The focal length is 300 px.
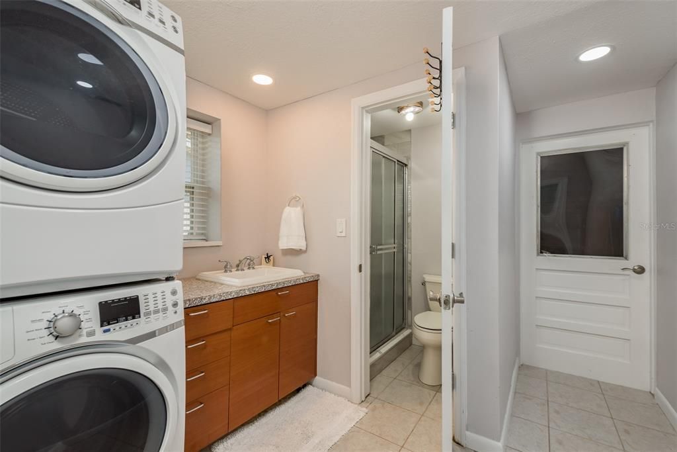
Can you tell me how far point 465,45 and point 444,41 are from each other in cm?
66

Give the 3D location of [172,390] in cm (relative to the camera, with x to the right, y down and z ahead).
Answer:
(-53, 52, 95)

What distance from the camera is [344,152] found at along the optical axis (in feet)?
7.06

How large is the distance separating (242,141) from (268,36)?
95cm

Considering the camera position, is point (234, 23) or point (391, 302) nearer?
point (234, 23)

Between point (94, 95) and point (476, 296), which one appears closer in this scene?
point (94, 95)

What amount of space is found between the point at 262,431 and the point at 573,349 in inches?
99.7

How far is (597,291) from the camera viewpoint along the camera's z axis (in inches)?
95.3

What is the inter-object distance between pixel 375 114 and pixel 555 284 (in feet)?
7.14

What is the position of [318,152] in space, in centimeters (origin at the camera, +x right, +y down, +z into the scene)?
(-15, -56, 229)

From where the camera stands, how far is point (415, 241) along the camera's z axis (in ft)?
10.5

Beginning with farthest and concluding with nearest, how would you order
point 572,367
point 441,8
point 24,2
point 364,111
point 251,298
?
point 572,367 > point 364,111 > point 251,298 > point 441,8 > point 24,2

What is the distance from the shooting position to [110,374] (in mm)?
820

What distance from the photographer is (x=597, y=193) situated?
7.98 ft

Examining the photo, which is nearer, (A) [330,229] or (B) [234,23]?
(B) [234,23]

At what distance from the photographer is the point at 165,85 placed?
0.95 metres

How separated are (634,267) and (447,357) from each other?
2093mm

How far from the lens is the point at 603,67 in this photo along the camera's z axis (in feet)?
6.22

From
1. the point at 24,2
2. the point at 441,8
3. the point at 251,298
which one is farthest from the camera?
the point at 251,298

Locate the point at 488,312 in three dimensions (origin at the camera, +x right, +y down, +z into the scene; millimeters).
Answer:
(812, 466, 1619)

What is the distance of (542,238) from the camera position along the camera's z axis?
2.64m

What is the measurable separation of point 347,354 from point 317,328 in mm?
299

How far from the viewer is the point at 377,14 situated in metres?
1.45
